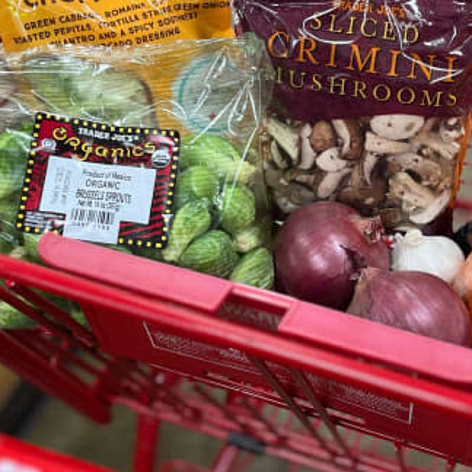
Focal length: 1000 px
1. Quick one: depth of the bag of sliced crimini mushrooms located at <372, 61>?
Approximately 63.3 cm
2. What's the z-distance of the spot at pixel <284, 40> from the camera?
Approximately 64.7 cm
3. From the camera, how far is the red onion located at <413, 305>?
Approximately 59.0 cm
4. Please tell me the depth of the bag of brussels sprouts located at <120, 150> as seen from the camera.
Approximately 60.7 cm
